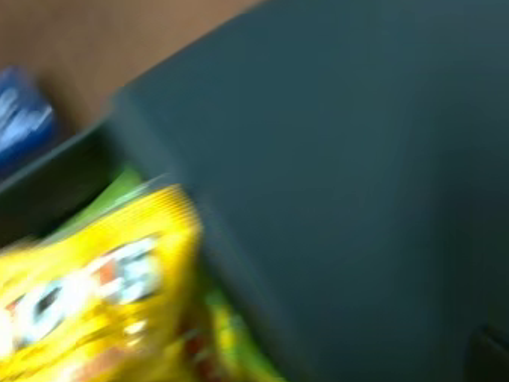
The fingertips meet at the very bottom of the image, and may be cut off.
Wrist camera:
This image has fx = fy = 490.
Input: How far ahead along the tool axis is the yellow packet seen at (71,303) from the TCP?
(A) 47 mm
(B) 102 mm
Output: A
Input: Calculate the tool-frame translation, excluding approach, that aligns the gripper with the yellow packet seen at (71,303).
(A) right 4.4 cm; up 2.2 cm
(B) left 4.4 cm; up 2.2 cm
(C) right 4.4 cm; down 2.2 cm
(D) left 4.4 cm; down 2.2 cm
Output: D
